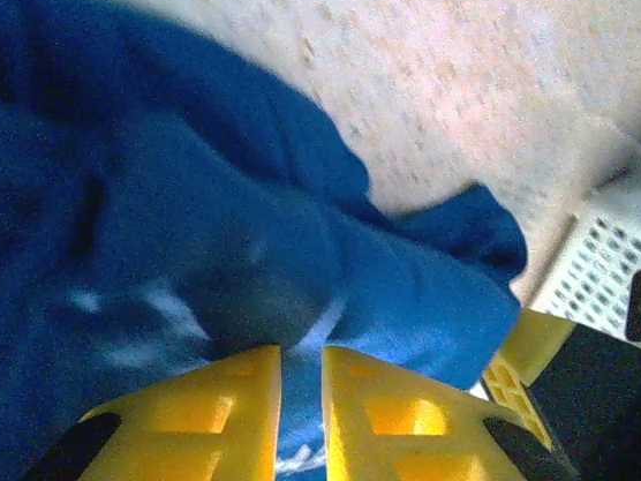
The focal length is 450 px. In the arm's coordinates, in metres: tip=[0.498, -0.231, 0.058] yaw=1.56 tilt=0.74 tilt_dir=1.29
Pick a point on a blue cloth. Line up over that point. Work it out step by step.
Blue cloth: at (150, 212)
Going straight down, the gripper lands at: (275, 341)
Error right in the image ≈ -0.014 m
Error up in the image ≈ 0.033 m
Image right, in the arm's axes = (cos(yaw), sin(yaw)) = (cos(1.56), sin(1.56)) = (0.011, 1.000)
Image up, in the arm's axes = (-sin(yaw), cos(yaw)) = (-1.000, 0.011)
Move = error right × image right + error up × image up = -0.014 × (0.011, 1.000) + 0.033 × (-1.000, 0.011) = (-0.033, -0.014) m
Goal = tip + move = (0.498, -0.231) + (-0.033, -0.014) = (0.465, -0.245) m
Length of the move = √((-0.033)² + (-0.014)²) = 0.036 m
Lined up before moving (within 0.02 m)? 0.036 ≥ 0.02, so no
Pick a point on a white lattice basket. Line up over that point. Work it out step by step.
White lattice basket: at (613, 241)
Going straight down, the gripper lands at: (275, 341)
Error right in the image ≈ 0.302 m
Error up in the image ≈ -0.141 m (measured parallel to the ground, though from here the point appears above the landing spot)
Image right, in the arm's axes = (cos(yaw), sin(yaw)) = (cos(1.56), sin(1.56)) = (0.011, 1.000)
Image up, in the arm's axes = (-sin(yaw), cos(yaw)) = (-1.000, 0.011)
Move = error right × image right + error up × image up = 0.302 × (0.011, 1.000) + (-0.141) × (-1.000, 0.011) = (0.144, 0.300) m
Goal = tip + move = (0.498, -0.231) + (0.144, 0.300) = (0.642, 0.069) m
Length of the move = √(0.144² + 0.300²) = 0.333 m
Lined up before moving (within 0.02 m)? 0.333 ≥ 0.02, so no
